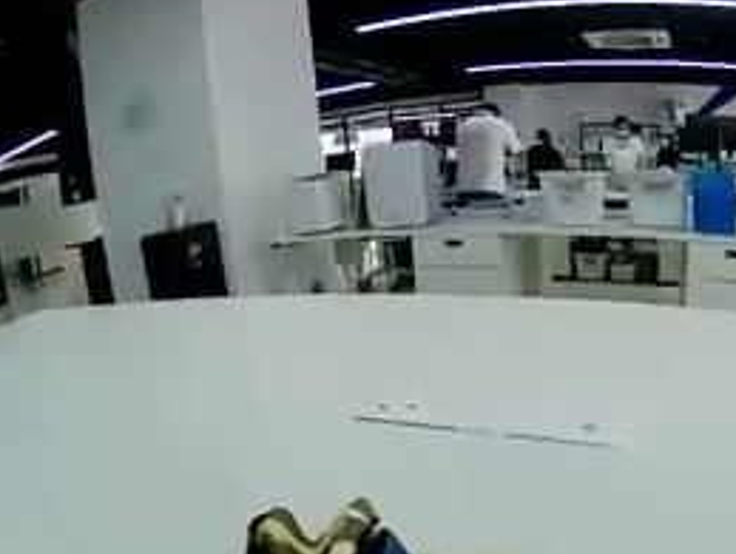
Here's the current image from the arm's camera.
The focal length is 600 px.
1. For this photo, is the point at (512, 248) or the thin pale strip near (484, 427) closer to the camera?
the thin pale strip near (484, 427)
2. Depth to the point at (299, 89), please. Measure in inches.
138.5 inches
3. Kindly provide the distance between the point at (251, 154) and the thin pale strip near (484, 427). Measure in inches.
108.7 inches
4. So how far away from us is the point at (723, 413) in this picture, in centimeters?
56.6 centimeters
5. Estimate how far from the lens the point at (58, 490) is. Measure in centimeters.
54.4 centimeters
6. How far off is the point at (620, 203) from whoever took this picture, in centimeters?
236.5 centimeters
